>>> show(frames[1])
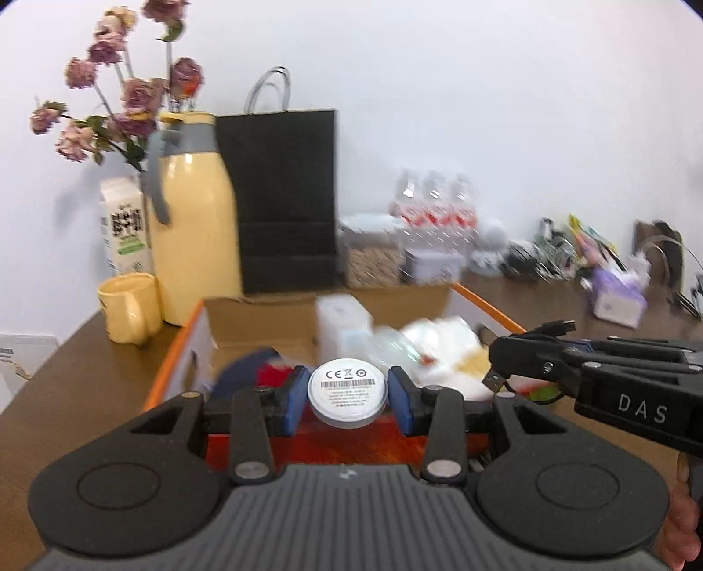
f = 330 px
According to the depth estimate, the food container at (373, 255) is 59.5 cm from the camera.
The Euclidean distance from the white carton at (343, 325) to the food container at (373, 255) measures 31.4 cm.
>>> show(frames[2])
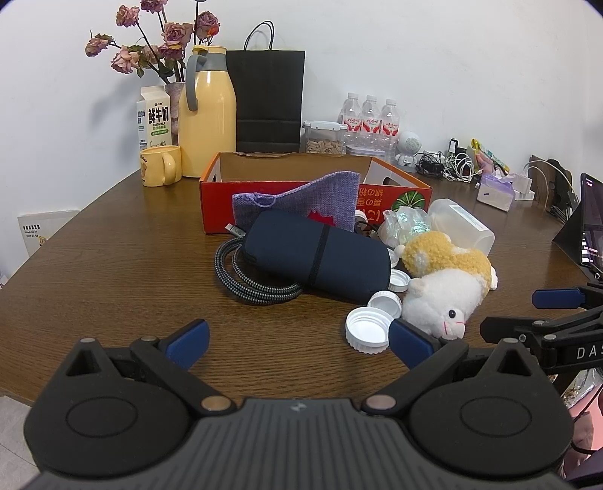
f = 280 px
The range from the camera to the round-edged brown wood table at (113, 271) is 27.4 cm.
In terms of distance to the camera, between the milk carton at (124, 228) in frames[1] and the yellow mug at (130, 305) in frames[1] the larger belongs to the milk carton.
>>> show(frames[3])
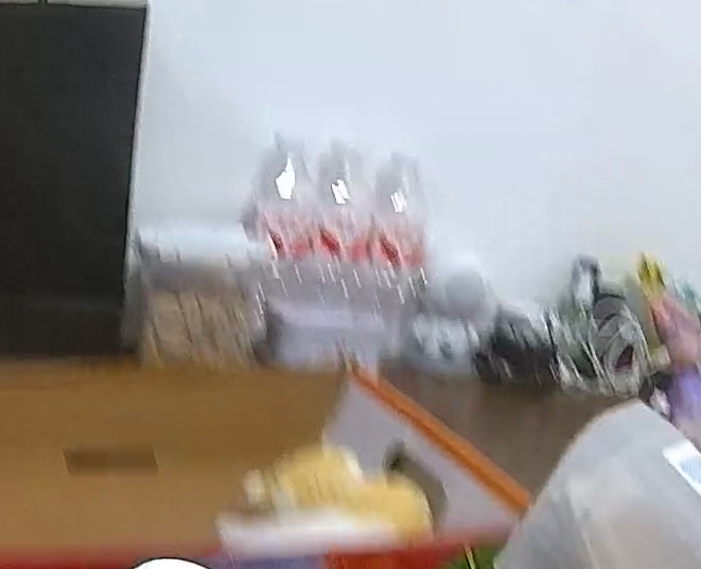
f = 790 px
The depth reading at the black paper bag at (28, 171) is 63.3 cm.
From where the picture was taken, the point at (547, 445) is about 69.5 cm away.
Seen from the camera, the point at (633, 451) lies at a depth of 19.8 cm.
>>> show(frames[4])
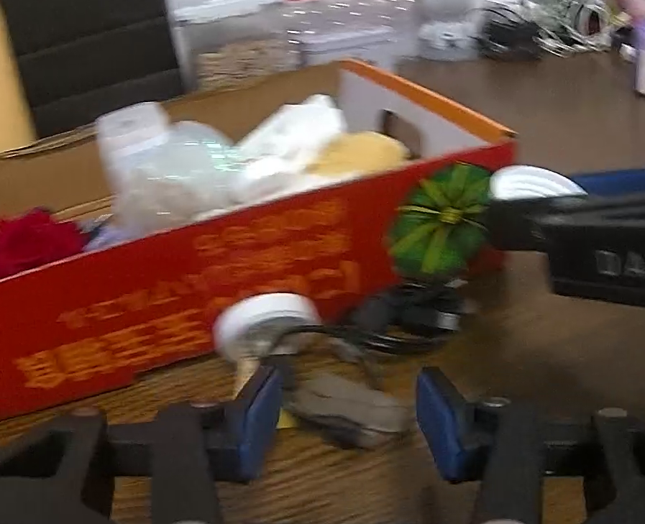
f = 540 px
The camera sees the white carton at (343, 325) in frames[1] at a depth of 30.0 cm.
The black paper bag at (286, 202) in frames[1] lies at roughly 56.2 cm from the camera.
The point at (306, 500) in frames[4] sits 17.3 cm from the camera.
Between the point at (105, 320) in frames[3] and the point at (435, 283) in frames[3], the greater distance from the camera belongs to the point at (435, 283) in frames[3].
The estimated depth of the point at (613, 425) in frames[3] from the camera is 20.7 cm.
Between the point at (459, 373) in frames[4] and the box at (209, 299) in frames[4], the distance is 10.7 cm.
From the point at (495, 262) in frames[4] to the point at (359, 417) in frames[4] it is 11.9 cm.
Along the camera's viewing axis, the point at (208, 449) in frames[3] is 52.0 cm out.
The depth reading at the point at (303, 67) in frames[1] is 56.9 cm.
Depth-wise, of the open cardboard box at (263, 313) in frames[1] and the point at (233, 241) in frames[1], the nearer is the open cardboard box at (263, 313) in frames[1].
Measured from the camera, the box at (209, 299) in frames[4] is 21.9 cm away.
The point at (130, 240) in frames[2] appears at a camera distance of 33.9 cm.
